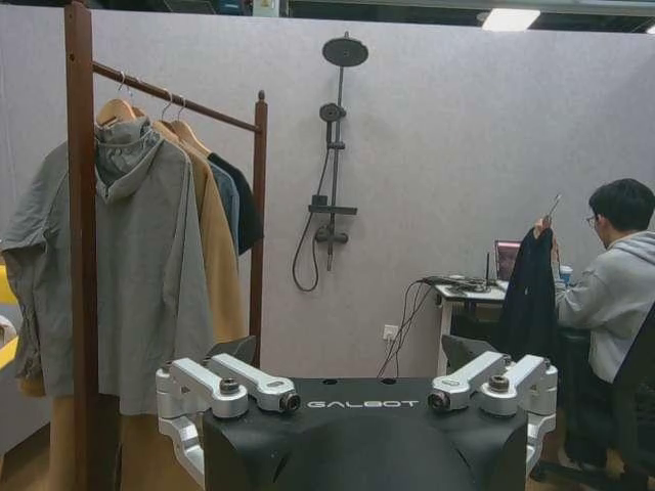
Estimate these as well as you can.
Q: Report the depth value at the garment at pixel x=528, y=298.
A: Approx. 1.47 m
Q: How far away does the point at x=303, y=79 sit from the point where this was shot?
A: Approx. 2.30 m
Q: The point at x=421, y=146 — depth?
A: Approx. 2.32 m
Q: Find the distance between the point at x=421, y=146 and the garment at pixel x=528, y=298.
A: Approx. 1.16 m
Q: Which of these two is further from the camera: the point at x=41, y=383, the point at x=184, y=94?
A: The point at x=184, y=94
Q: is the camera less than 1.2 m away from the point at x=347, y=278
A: No
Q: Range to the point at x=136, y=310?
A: Approx. 0.93 m
